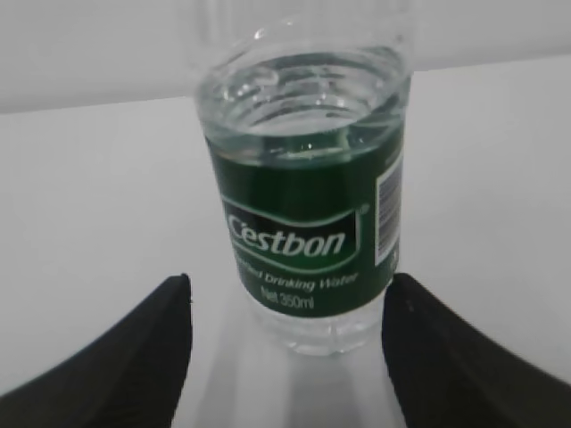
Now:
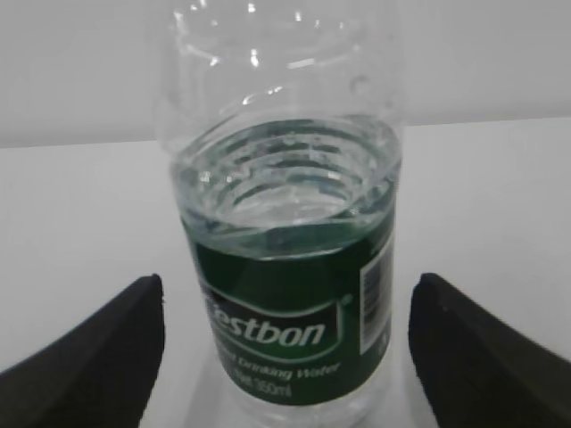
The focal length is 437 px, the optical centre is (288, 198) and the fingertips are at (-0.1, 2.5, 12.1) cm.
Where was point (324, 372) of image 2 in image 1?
[344, 282]
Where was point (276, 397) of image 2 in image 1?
[299, 310]
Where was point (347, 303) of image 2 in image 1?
[365, 212]
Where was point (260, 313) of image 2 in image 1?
[286, 225]
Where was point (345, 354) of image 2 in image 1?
[363, 264]
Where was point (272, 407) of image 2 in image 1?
[296, 322]
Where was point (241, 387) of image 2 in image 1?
[267, 305]
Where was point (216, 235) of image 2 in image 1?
[240, 147]
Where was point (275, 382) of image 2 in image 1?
[299, 294]
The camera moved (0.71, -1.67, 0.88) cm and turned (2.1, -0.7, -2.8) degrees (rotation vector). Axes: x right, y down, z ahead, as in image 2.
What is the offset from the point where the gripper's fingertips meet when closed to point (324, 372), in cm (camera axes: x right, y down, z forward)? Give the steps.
Match in image 1: (344, 282)
Lens distortion: small
With the camera's turn undone = (344, 282) rotated by (-2.1, 0.7, 2.8) degrees = (345, 302)
Parallax in y = 302 - 372 = -70 px
Pixels from centre = 302 - 198 = 104 px
Depth = (focal length × move down - pixels from centre × move ahead) / parallax = (437 × (-1.67) - 104 × 0.88) / (-70) = (-729.79 - 91.52) / (-70) = -821.31 / (-70) = 11.7 cm
Right of the camera = (x - centre x) × depth / focal length = (324 - 288) × 11.7 / 437 = 1.0 cm
Down from the camera = (y - centre y) × depth / focal length = (372 - 198) × 11.7 / 437 = 4.7 cm
From the fingertips = (right, down, depth) - fingertips = (1.0, 4.7, 11.7) - (-0.1, 2.5, 12.1) = (1.1, 2.2, -0.4) cm
Is that point where the fingertips would close? maybe
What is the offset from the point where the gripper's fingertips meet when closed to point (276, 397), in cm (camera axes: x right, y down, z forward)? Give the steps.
Match in image 1: (299, 310)
Lens distortion: small
With the camera's turn undone = (299, 310) rotated by (-2.1, 0.7, 2.8) degrees = (299, 328)
Parallax in y = 328 - 397 = -69 px
Pixels from centre = 328 - 198 = 130 px
Depth = (focal length × move down - pixels from centre × move ahead) / parallax = (437 × (-1.67) - 130 × 0.88) / (-69) = (-729.79 - 114.4) / (-69) = -844.19 / (-69) = 12.2 cm
Right of the camera = (x - centre x) × depth / focal length = (276 - 288) × 12.2 / 437 = -0.3 cm
Down from the camera = (y - centre y) × depth / focal length = (397 - 198) × 12.2 / 437 = 5.6 cm
From the fingertips = (right, down, depth) - fingertips = (-0.3, 5.6, 12.2) - (-0.1, 2.5, 12.1) = (-0.2, 3.1, 0.1) cm
Is that point where the fingertips would close? no
